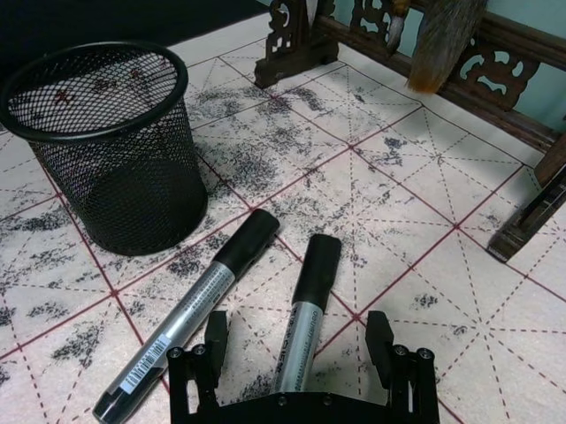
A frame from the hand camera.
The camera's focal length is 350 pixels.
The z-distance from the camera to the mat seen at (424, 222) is 9 inches.
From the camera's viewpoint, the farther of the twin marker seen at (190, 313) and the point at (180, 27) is the point at (180, 27).
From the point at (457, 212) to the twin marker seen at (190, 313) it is 8 inches.
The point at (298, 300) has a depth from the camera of 7 inches.
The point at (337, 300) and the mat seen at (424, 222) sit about 3 inches from each other.
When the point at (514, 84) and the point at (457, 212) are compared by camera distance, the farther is the point at (457, 212).
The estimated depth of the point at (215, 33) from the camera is 16 inches.
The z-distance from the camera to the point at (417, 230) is 9 inches.
